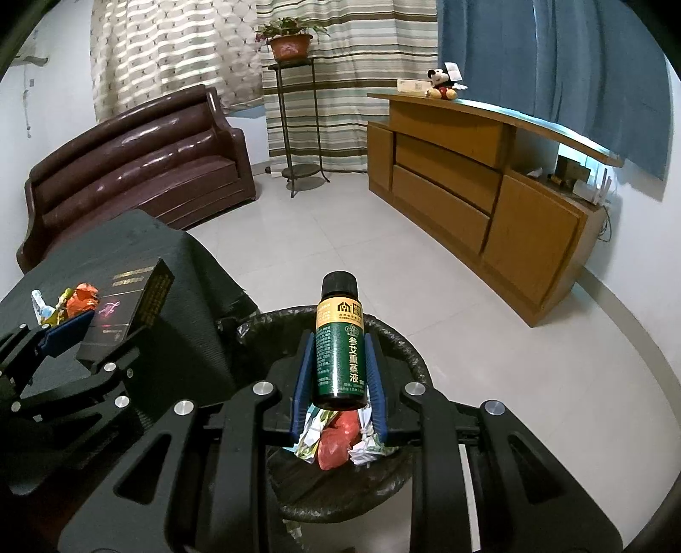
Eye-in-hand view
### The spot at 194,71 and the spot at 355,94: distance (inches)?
My estimate is 50.6 in.

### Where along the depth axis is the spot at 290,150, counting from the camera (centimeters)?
178.2 cm, roughly.

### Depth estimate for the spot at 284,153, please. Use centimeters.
Somewhere near 185.1 cm.

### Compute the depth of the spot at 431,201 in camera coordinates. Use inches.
43.3 in, roughly.

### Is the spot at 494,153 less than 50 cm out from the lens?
no

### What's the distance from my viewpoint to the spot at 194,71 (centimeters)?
Approximately 131.6 cm.

